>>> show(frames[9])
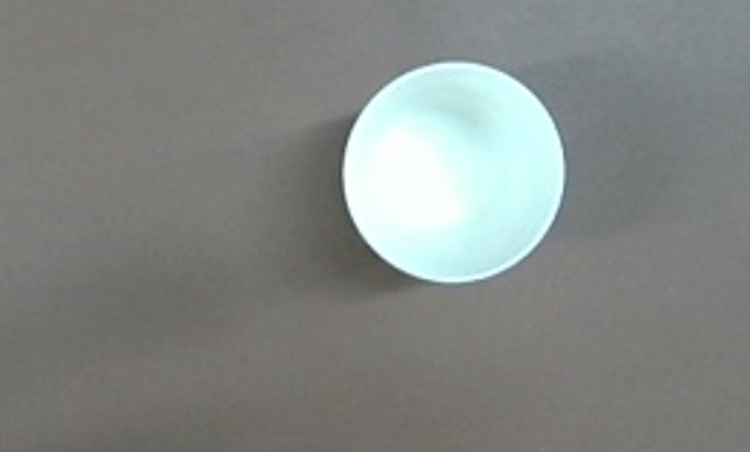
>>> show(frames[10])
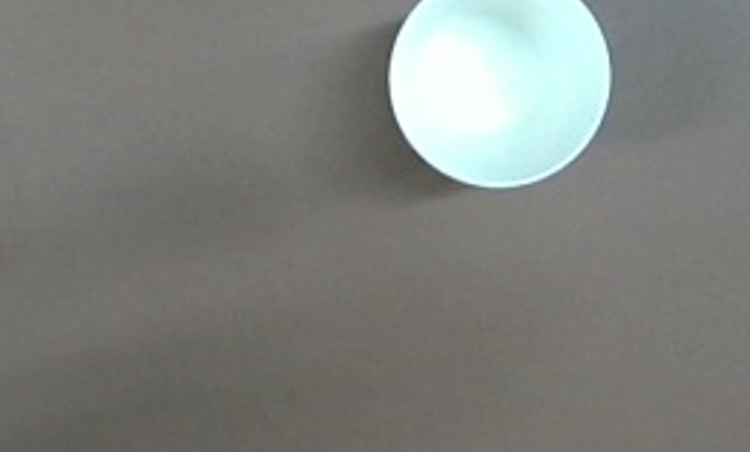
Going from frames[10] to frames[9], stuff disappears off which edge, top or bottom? bottom
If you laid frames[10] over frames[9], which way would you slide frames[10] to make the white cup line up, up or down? down
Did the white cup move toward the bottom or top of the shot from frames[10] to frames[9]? bottom
